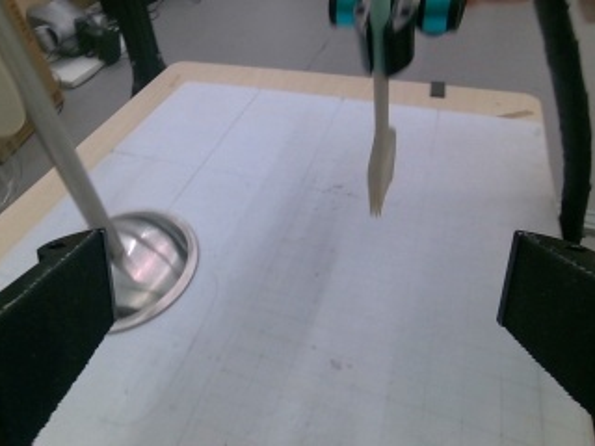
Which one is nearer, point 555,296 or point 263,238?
point 555,296

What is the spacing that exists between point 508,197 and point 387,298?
18.3 centimetres

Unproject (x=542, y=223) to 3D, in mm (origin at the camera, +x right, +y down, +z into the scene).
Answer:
(230, 1, 398)

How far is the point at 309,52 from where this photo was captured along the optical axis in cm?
206.6

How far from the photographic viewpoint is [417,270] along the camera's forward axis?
0.36 m

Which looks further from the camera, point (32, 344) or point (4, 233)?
point (4, 233)

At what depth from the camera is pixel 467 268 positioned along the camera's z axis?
1.192ft

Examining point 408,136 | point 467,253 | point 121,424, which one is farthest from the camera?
point 408,136

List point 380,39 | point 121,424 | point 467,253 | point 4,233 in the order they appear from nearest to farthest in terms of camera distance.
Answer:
point 380,39
point 121,424
point 467,253
point 4,233

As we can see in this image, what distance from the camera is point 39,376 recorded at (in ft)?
0.22

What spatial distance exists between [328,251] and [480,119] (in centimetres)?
29.4

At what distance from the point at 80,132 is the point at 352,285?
5.555 ft

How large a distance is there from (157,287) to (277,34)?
2.19 meters

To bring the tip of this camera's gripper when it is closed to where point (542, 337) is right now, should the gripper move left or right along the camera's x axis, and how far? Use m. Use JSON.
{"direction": "right", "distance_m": 0.048}

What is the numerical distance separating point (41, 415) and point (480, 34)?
2644 millimetres

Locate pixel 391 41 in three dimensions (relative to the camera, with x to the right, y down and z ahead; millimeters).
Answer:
(36, -70, 157)

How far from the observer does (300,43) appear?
214.0cm

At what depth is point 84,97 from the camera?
1870 mm

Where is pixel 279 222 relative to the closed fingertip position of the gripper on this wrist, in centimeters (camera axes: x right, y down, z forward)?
(-1.9, -0.8, 29.3)

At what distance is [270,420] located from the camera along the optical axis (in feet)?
0.90

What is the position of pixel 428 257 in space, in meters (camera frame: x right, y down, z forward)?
(0.117, 0.031, 0.373)

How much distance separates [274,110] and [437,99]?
0.23 metres

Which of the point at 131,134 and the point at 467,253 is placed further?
the point at 131,134

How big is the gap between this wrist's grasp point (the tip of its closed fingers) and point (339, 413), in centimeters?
20.7

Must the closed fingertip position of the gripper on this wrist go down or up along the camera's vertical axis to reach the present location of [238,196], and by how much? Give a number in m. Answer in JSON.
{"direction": "up", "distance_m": 0.036}

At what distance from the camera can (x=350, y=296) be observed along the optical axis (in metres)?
0.34

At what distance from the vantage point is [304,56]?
80.13 inches
